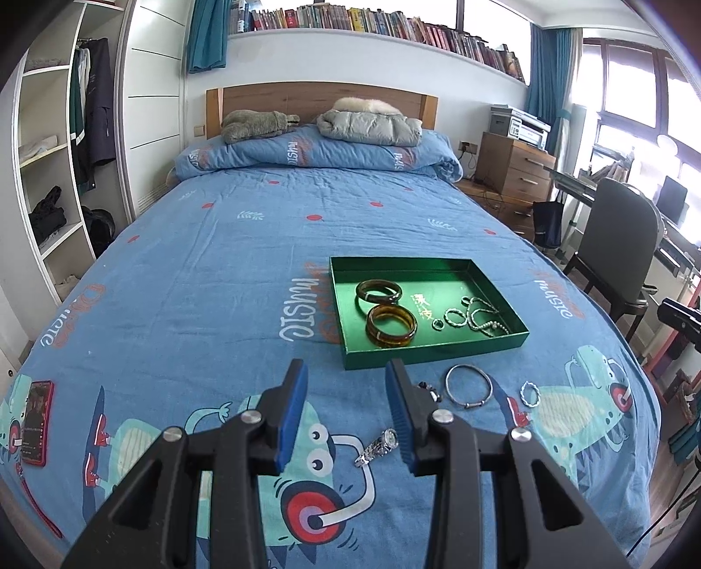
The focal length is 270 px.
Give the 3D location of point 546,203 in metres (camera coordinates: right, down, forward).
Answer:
(1.402, -0.639, 1.422)

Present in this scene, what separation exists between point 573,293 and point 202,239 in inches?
38.53

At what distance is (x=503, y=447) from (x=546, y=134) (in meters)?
2.334

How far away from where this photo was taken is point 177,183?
111.8cm

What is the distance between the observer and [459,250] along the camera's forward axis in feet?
2.080

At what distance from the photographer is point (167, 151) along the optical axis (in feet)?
4.135

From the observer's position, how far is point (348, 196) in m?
0.890

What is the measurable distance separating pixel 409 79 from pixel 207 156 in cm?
140.3

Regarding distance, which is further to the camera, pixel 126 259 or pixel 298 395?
pixel 126 259

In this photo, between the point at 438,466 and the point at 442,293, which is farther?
the point at 442,293

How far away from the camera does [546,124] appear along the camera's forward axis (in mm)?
1388

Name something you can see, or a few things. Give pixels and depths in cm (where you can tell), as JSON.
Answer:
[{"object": "green tray", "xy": [438, 353], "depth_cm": 33.7}, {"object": "folded duvet", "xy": [316, 153], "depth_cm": 118.7}, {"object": "small twisted ring", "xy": [530, 394]}, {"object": "chain", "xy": [470, 321]}, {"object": "grey chair", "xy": [621, 244]}, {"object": "red phone", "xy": [37, 422]}]

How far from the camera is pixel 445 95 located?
1.448 meters

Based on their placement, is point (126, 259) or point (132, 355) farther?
point (126, 259)

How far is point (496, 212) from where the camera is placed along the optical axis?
161.4cm

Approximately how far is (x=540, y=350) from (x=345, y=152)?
3.968 feet

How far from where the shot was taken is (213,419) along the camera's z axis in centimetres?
25.8

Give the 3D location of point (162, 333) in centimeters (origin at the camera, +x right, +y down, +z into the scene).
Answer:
(-28.4, 6.0, 34.2)
